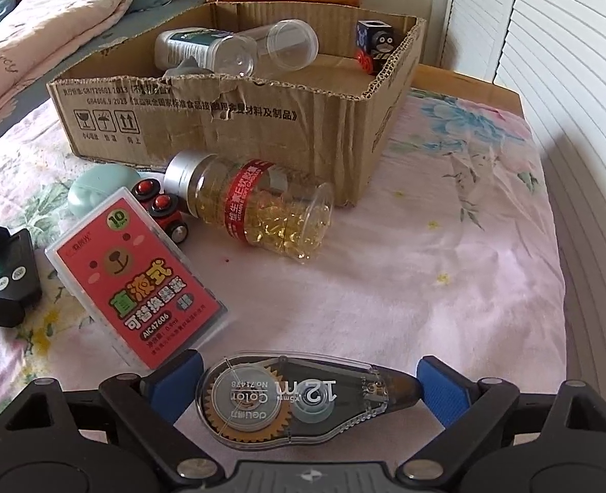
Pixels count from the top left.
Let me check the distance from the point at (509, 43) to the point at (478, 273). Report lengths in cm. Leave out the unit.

64.7

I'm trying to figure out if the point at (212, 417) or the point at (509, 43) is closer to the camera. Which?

point at (212, 417)

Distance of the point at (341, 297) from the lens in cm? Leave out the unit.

19.6

